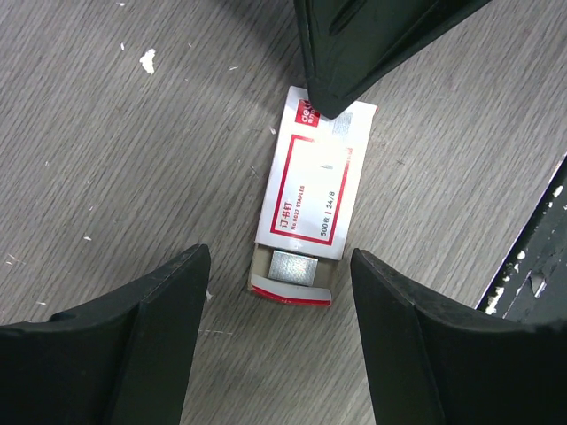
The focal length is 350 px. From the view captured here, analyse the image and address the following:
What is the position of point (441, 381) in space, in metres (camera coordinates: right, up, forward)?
(0.030, -0.032, 0.066)

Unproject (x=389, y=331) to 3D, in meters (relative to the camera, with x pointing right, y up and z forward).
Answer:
(0.030, -0.033, 0.097)

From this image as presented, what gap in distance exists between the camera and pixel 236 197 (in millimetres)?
157

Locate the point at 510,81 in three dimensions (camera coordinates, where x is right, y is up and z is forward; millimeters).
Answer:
(110, 64, 166)

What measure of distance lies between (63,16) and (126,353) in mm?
153

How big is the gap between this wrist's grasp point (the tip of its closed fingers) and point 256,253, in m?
0.01

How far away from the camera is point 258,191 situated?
15.7 centimetres

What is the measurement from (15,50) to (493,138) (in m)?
0.22

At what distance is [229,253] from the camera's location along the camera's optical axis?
157 millimetres

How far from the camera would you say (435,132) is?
0.16 m

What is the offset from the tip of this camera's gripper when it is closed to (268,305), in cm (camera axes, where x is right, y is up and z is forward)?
(-0.4, -2.5, 0.9)

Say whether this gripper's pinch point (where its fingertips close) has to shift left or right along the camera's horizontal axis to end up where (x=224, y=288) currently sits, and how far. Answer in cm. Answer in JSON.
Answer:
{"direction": "left", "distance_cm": 2.4}

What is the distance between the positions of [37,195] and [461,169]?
19.3 cm

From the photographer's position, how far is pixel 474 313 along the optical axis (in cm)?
7.9

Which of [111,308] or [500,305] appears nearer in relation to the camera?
[111,308]

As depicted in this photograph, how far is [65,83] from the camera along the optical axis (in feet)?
0.49

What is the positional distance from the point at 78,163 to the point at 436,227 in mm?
166

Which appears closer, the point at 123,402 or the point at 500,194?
the point at 123,402

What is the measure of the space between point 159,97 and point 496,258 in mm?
175

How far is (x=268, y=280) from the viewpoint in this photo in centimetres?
15.3

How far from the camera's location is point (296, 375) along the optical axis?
0.16m

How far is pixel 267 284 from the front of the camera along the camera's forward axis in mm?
151

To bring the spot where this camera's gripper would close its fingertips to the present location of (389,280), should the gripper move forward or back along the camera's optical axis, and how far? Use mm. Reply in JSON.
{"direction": "back", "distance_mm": 46}

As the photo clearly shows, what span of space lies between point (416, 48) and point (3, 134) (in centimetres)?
16.8
